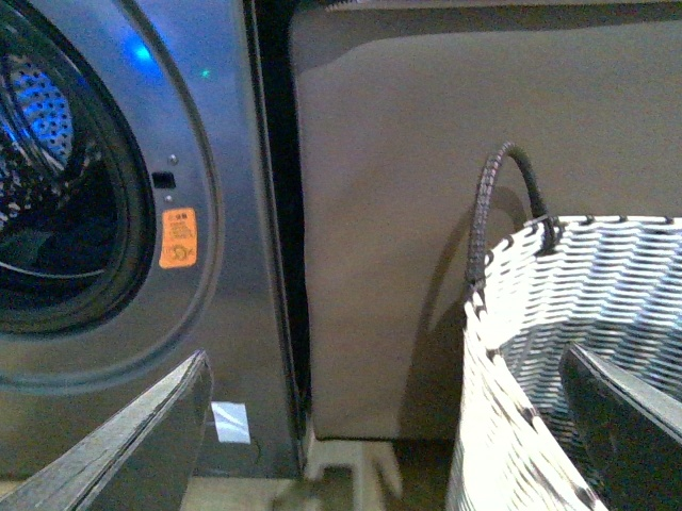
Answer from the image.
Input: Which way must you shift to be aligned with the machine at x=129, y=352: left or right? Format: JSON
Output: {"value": "left"}
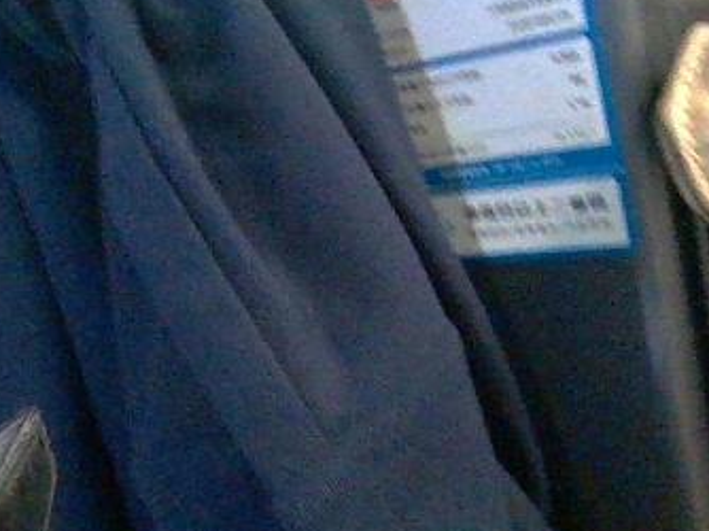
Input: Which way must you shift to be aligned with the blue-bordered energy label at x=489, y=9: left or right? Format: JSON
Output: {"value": "right"}
